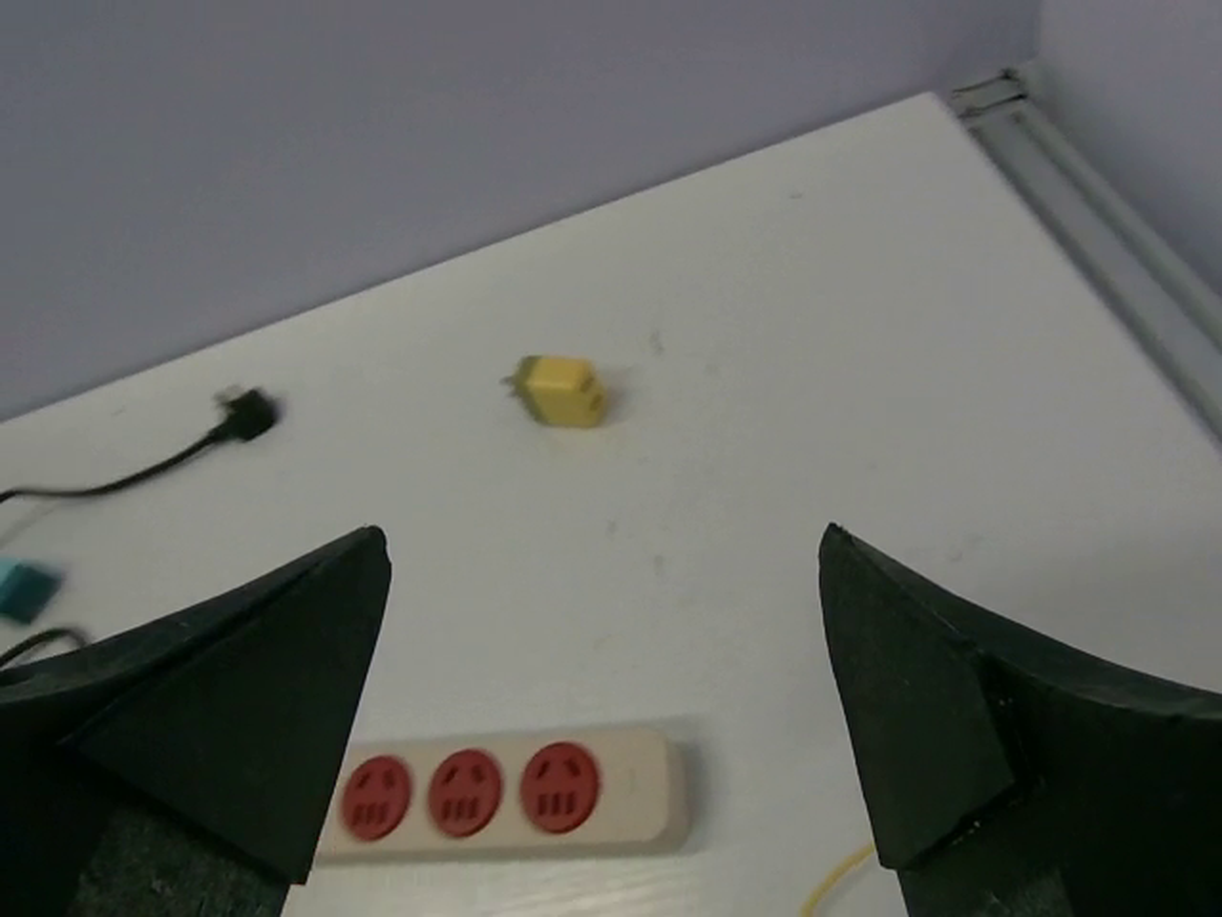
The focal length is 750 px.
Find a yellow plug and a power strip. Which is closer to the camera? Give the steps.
Yellow plug: pixel (562, 392), depth ≈ 43.7 cm
Power strip: pixel (592, 791), depth ≈ 30.6 cm
Compare the depths: 30.6 < 43.7
Answer: power strip
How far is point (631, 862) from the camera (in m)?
0.315
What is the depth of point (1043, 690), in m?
0.071
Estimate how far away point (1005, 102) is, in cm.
55.2
